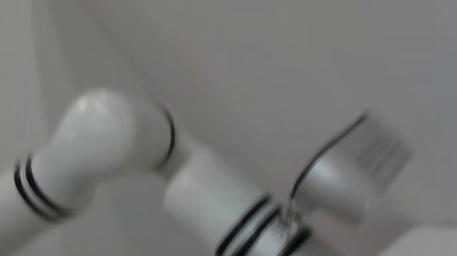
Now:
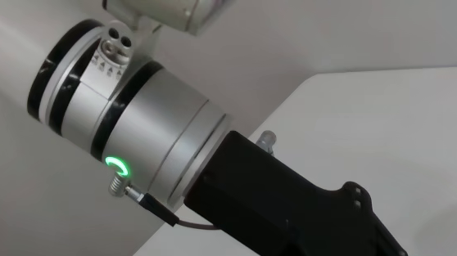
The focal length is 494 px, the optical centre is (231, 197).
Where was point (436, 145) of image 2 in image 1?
out of view
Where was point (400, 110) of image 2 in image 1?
out of view
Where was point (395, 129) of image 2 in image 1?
out of view
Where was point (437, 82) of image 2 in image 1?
out of view
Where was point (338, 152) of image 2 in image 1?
out of view
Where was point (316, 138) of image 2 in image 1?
out of view
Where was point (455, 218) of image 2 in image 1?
out of view
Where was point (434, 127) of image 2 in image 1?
out of view
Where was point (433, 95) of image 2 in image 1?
out of view
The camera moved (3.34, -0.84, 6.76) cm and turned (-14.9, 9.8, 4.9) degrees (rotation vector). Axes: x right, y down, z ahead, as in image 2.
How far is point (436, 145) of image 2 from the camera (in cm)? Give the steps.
Same point in image 1: out of view, so can't triangulate
Depth: about 49.5 cm
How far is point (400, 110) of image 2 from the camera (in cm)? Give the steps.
Same point in image 1: out of view, so can't triangulate
Depth: about 58.2 cm
